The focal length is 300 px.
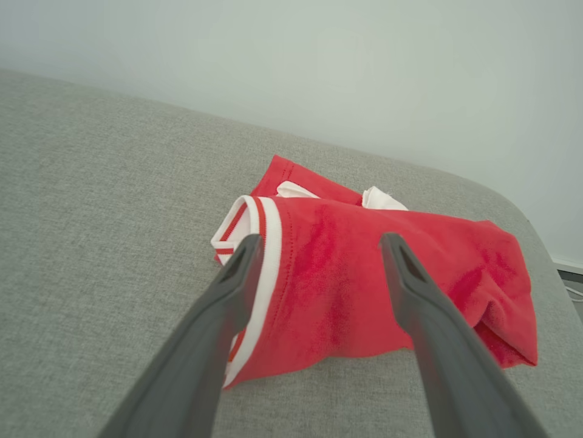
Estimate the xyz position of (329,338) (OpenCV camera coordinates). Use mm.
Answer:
(19, 59, 147)

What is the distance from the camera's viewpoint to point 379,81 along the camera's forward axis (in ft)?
1.241

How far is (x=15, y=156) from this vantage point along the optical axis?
0.675ft

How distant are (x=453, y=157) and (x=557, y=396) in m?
0.343

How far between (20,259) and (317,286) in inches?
6.32

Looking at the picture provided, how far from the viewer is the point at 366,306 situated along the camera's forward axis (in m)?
0.153

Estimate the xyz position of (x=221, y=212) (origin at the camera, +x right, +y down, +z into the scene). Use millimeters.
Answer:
(-49, -5, 217)

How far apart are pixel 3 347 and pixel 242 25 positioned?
36.2 cm

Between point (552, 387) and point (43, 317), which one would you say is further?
point (552, 387)

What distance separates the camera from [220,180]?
9.27 inches

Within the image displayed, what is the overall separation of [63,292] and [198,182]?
107 millimetres

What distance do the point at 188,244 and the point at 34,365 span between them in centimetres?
9.2

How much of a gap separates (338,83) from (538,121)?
29.2cm

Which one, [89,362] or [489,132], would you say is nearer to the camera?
[89,362]

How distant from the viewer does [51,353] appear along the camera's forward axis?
0.473ft

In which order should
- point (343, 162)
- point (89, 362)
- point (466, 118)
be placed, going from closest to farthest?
point (89, 362) < point (343, 162) < point (466, 118)

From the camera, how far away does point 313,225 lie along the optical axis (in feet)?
0.506

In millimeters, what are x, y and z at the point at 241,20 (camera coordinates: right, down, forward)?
(-58, -230, 347)

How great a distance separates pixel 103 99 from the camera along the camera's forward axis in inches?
10.52

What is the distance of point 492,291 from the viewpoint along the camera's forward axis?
6.98 inches

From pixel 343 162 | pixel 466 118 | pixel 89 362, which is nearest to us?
pixel 89 362

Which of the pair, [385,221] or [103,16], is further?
[103,16]

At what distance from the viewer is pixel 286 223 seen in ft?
0.488
